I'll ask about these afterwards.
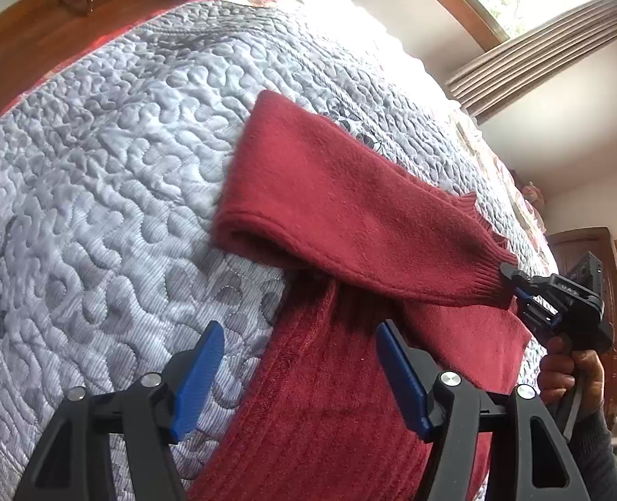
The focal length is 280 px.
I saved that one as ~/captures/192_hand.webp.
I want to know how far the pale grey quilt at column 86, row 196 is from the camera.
~15.6 cm
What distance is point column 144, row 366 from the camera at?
~13.2 cm
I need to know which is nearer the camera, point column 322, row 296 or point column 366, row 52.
point column 322, row 296
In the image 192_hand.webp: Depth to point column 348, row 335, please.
~22.3 cm
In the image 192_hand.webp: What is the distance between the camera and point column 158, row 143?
~18.9 cm
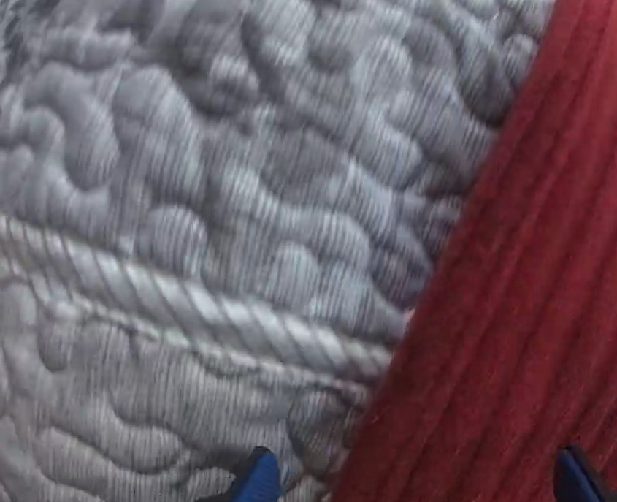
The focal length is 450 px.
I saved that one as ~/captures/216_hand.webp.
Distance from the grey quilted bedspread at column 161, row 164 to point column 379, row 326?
~7.3 cm
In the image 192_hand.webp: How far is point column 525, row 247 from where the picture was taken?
~43.9 cm
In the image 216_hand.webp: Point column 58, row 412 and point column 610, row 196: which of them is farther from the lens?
point column 610, row 196
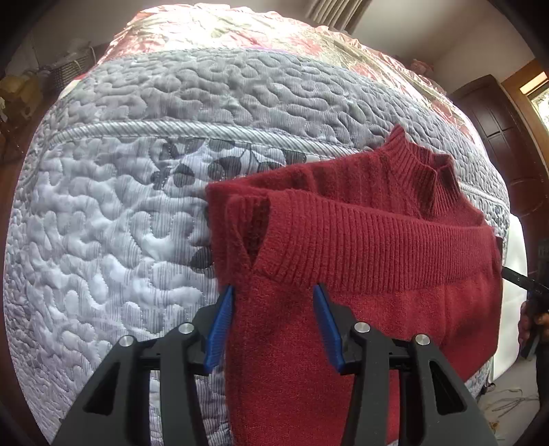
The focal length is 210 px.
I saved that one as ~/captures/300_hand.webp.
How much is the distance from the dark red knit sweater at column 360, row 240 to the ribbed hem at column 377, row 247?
~1.8 cm
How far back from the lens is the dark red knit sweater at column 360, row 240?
~14.8 cm
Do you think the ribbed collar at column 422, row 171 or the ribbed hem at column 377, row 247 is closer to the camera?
the ribbed hem
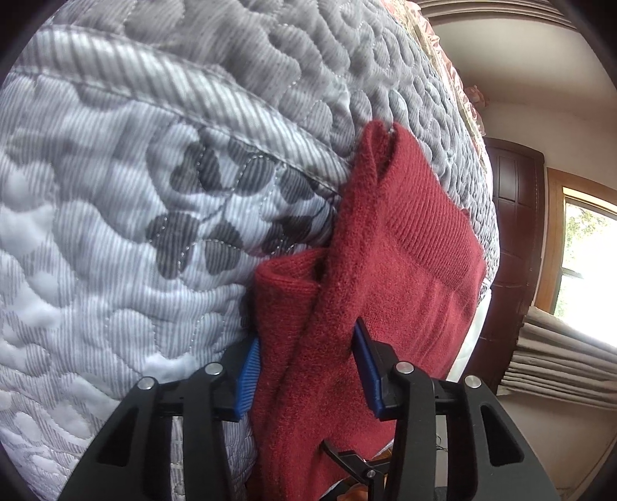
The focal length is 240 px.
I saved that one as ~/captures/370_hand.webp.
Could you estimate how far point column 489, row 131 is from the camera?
~116.5 cm
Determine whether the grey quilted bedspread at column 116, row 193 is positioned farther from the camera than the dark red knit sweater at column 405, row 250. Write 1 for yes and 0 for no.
0
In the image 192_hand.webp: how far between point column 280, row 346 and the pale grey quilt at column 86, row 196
~18.1 cm
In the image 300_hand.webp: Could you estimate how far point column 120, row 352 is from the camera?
~5.4 cm
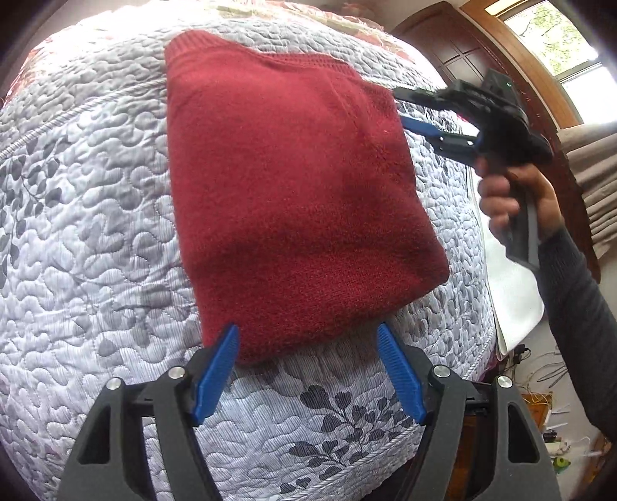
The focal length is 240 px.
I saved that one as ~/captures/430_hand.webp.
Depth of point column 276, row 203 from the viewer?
~14.1 cm
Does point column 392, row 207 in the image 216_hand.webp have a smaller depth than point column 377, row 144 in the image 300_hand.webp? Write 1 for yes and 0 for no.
1
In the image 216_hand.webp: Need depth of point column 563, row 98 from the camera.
~13.4 cm
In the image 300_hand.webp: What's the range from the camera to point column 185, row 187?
~14.2 cm
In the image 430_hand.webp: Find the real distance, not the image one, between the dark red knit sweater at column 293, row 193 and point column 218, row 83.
~11.2 cm
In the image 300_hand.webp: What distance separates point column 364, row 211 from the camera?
~15.8 cm
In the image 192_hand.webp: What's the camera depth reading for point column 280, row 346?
~17.8 cm
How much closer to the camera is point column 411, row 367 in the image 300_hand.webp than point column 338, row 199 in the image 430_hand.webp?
10.7 cm
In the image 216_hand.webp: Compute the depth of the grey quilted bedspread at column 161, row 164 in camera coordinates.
~10.9 cm
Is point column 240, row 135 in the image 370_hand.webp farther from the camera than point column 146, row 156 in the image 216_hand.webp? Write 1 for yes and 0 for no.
0
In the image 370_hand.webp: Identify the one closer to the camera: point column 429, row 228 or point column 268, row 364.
point column 268, row 364
